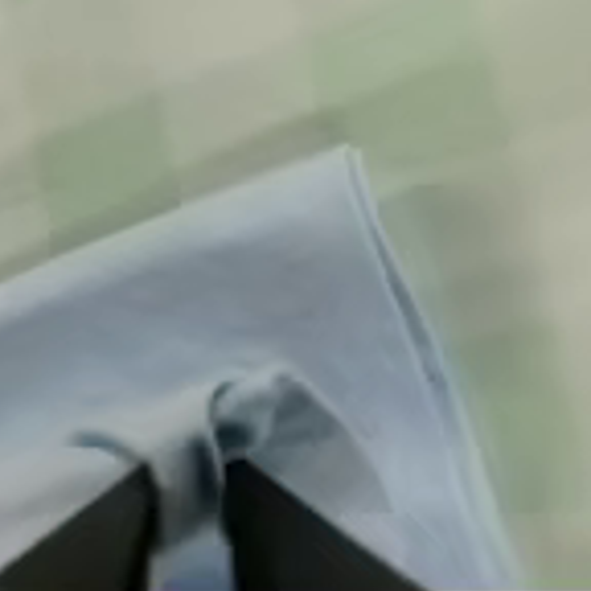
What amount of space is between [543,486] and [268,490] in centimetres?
7.3

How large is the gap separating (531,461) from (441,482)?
0.066 feet

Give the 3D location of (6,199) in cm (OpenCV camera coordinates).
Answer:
(-8.3, -2.8, 26.3)

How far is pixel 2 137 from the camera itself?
26.4 cm

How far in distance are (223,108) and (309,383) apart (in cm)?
7.5

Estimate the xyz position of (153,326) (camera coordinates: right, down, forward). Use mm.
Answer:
(-37, 8, 242)

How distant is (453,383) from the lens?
0.223 metres

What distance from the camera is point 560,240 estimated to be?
21.8 centimetres

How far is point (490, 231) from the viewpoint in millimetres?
223

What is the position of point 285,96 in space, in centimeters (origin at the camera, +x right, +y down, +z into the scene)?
(-0.3, -5.0, 23.8)

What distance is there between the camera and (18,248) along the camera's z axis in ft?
0.856

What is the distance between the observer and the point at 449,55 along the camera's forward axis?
0.226 meters

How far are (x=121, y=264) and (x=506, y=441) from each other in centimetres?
10.6

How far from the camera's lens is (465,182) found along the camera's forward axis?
0.738ft

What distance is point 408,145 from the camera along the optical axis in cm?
22.9

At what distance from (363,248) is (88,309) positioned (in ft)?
0.247

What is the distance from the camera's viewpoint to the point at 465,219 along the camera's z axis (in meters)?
0.225

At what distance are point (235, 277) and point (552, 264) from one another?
0.074 metres
